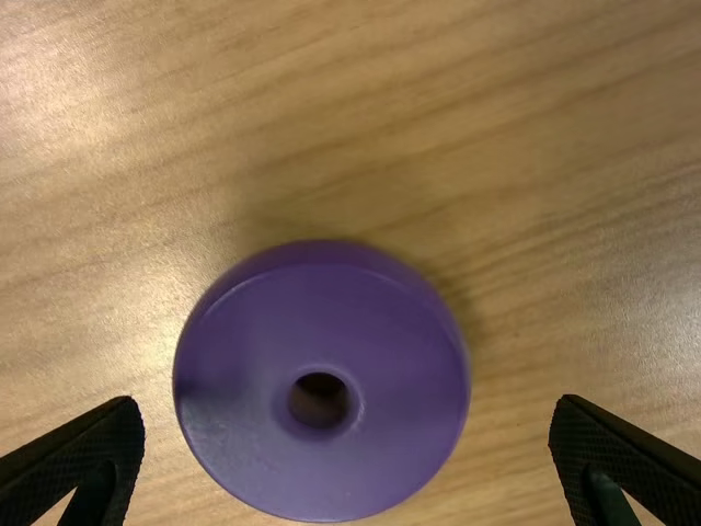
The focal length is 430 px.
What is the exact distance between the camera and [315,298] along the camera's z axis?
10.0cm

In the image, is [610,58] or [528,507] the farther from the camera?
[528,507]

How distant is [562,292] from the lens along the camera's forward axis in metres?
0.121

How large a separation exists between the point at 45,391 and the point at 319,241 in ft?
0.318

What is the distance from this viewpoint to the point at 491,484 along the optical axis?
5.32 inches

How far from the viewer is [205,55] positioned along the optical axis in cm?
10.7

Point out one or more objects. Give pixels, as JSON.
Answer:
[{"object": "purple ring", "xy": [264, 438]}]

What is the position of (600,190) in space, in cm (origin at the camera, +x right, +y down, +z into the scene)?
(7.0, -2.0, 11.4)

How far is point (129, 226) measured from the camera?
0.384 ft

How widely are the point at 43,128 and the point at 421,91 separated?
10.0 cm

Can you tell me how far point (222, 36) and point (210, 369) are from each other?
0.083 metres

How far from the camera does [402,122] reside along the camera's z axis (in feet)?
0.363

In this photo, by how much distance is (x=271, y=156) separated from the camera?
4.44 inches

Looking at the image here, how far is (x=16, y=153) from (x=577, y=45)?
0.490 feet

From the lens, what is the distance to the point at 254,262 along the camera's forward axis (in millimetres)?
104

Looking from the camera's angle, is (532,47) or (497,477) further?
(497,477)

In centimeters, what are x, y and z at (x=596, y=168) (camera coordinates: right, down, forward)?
(6.8, -2.6, 11.3)
